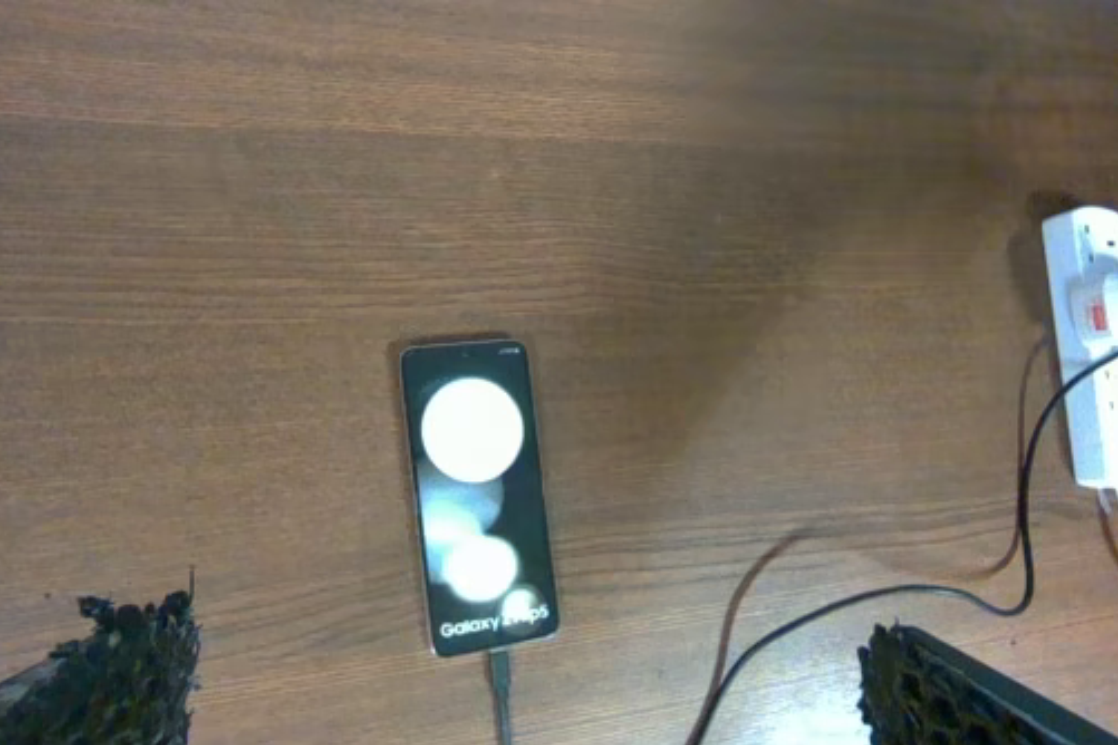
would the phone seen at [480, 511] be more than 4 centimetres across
yes

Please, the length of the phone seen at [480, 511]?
16.4 centimetres

